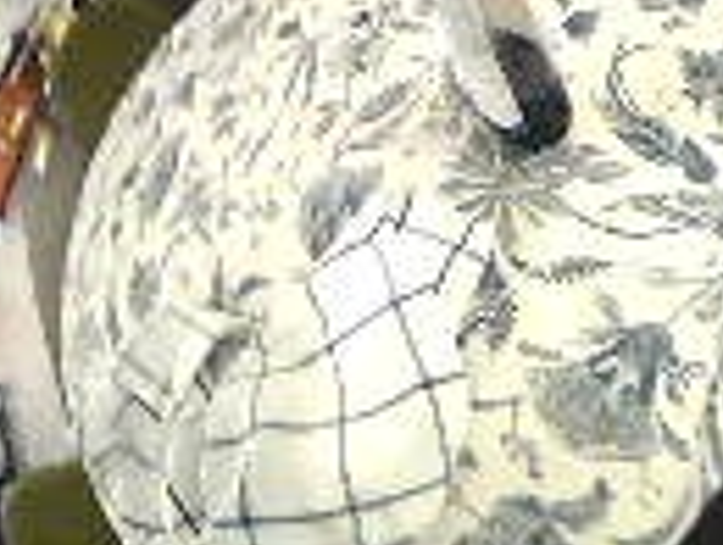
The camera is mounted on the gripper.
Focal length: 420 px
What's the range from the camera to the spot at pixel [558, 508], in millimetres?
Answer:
I'd say 209 mm.
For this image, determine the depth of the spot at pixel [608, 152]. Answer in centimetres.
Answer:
Approximately 23.5 cm.
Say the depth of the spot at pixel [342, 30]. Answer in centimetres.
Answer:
43.5 cm from the camera.
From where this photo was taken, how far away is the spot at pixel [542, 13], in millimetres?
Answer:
The depth is 296 mm.
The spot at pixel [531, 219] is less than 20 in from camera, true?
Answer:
Yes.
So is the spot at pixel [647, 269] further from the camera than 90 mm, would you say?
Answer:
Yes.
